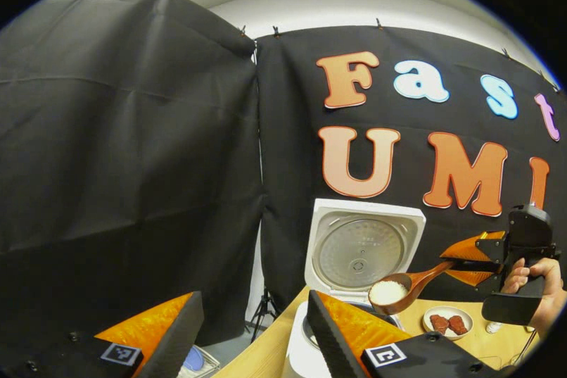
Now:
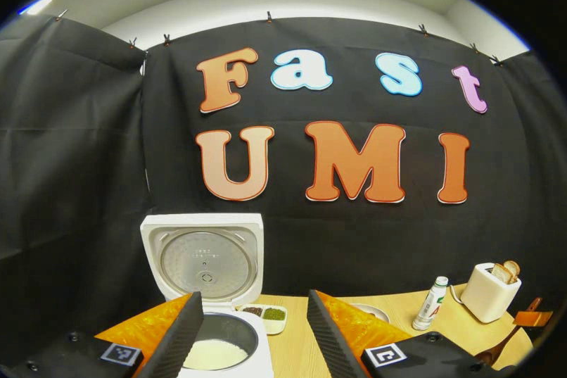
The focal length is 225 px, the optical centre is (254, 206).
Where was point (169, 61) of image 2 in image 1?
[283, 53]
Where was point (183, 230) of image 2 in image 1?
[356, 216]
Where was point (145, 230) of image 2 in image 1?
[319, 212]
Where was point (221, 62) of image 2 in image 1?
[343, 61]
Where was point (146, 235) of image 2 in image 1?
[318, 218]
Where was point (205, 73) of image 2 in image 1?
[327, 70]
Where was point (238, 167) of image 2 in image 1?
[361, 165]
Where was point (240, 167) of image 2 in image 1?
[363, 166]
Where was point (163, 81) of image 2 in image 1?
[279, 72]
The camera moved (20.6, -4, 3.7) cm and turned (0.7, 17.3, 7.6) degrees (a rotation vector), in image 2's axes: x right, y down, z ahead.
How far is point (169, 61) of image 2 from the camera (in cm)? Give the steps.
In image 1: (283, 53)
Lens distortion: too large to triangulate
Depth ~ 89.0 cm
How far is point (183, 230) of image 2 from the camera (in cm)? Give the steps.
In image 1: (356, 216)
Lens distortion: too large to triangulate
Depth ~ 40.4 cm
